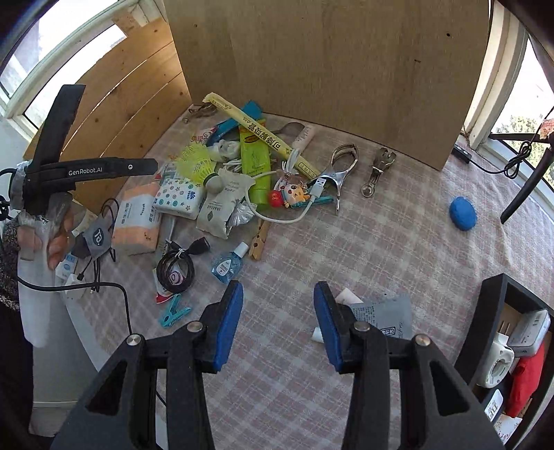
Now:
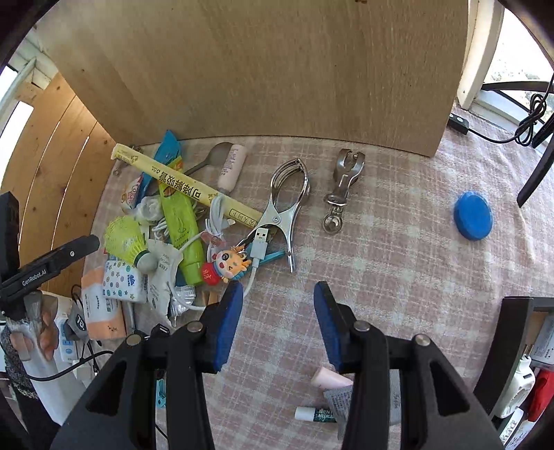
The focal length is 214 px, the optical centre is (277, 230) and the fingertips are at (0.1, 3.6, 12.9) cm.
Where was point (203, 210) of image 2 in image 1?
[275, 159]
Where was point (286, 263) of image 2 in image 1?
[332, 206]
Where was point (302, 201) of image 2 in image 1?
[351, 171]
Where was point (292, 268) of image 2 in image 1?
[337, 209]
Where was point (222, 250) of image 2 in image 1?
[291, 183]
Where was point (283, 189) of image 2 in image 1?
[338, 162]
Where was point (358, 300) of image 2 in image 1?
[378, 243]
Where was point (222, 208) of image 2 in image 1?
[296, 158]
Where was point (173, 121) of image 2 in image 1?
[258, 94]
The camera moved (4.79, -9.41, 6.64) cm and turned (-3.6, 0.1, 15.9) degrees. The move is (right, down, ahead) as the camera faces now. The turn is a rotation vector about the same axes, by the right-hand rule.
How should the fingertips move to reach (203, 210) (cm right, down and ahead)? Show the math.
Same point in image 1: (275, 159)
Lens distortion: small
Without the rotation = (275, 159) rotated by (3.6, -0.1, -15.9) degrees = (253, 147)
Disparity in y = 147 - 210 = -63 px
Pixels from centre = 147 - 230 = -83 px
Depth = (focal length * move down - pixels from centre * move ahead) / disparity = (214 * (-9.41) - (-83) * 6.64) / (-63) = (-2013.74 - (-551.12)) / (-63) = -1462.62 / (-63) = 23.2 cm
Right of the camera: about -8.4 cm
Down from the camera: about -2.3 cm
From the fingertips = (right, down, depth) - fingertips = (-8.4, -2.3, 23.2) - (0.1, 3.6, 12.9) = (-8.5, -5.9, 10.3) cm
Would closing now pinch that exact spot? no
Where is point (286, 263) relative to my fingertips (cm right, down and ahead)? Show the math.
Same point in image 1: (332, 206)
Lens distortion: small
Without the rotation = (332, 206) rotated by (3.6, -0.1, -15.9) degrees = (322, 178)
Disparity in y = 178 - 263 = -85 px
Pixels from centre = 178 - 230 = -52 px
Depth = (focal length * move down - pixels from centre * move ahead) / disparity = (214 * (-9.41) - (-52) * 6.64) / (-85) = (-2013.74 - (-345.28)) / (-85) = -1668.46 / (-85) = 19.6 cm
Right of the camera = (x - centre x) * depth / focal length = (286 - 277) * 19.6 / 214 = 0.8 cm
Down from the camera = (y - centre y) * depth / focal length = (263 - 230) * 19.6 / 214 = 3.0 cm
From the fingertips = (right, down, depth) - fingertips = (0.8, 3.0, 19.6) - (0.1, 3.6, 12.9) = (0.7, -0.6, 6.7) cm
Would closing now pinch that exact spot? no
